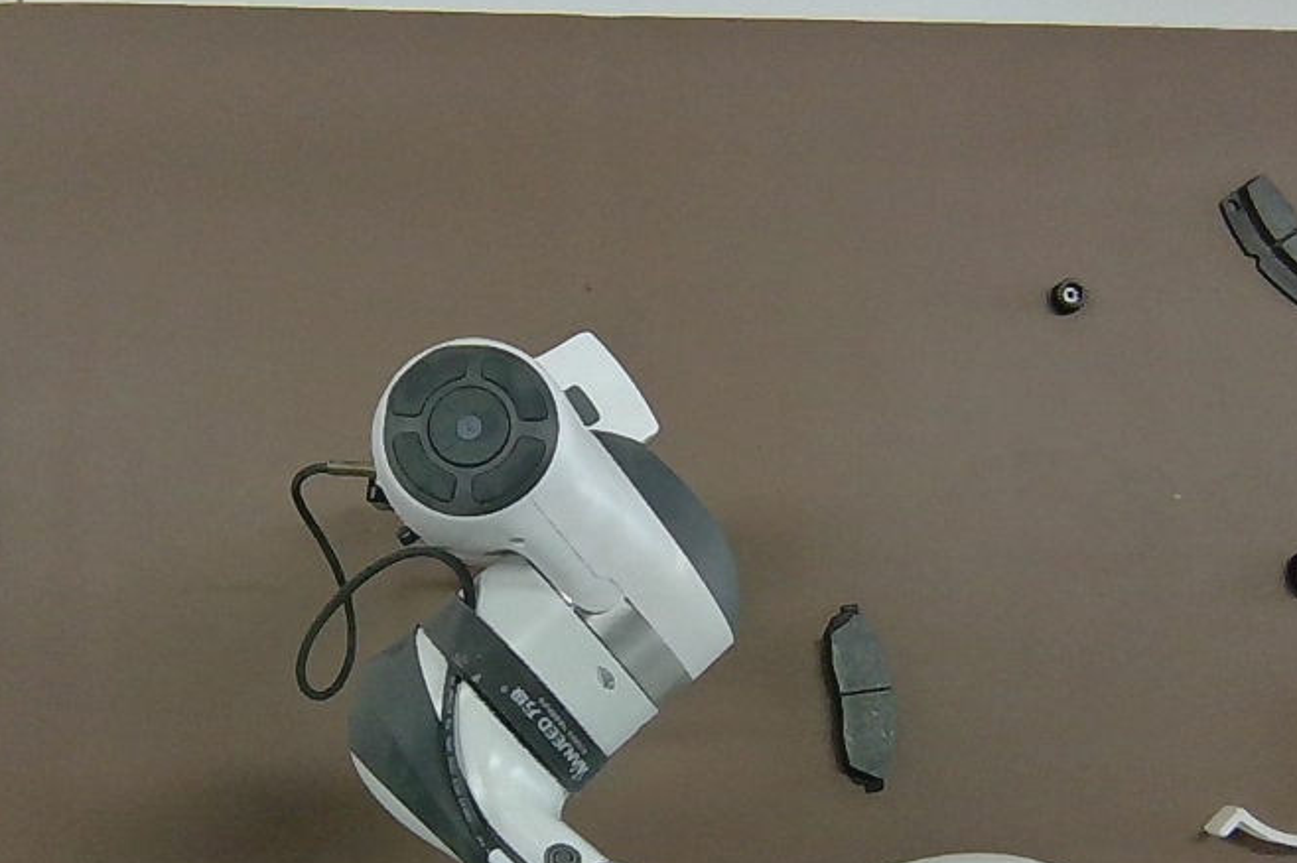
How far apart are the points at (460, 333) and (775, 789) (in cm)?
36.1
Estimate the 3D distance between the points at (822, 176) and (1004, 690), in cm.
36.5
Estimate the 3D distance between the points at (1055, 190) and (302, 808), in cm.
64.9
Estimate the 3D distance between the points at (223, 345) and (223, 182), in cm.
11.5
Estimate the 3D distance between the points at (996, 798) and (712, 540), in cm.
39.4
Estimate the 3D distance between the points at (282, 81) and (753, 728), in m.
0.538
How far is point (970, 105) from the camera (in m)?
0.928
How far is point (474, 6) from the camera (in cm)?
93.4
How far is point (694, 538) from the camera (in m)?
0.563
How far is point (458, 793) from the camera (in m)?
0.539
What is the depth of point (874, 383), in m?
0.895
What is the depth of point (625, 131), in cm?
92.1
